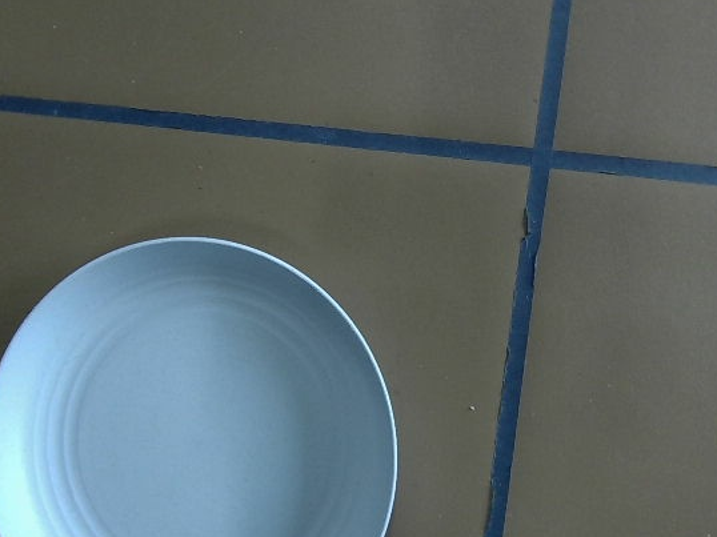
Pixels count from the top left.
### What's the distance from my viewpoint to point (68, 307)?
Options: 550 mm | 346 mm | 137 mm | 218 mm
346 mm

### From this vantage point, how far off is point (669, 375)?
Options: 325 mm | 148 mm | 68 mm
325 mm

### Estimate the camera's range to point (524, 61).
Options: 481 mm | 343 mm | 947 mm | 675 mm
343 mm

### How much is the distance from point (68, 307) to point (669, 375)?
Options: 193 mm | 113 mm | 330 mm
330 mm

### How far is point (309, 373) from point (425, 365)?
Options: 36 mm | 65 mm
65 mm

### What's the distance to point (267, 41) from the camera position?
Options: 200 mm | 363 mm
363 mm

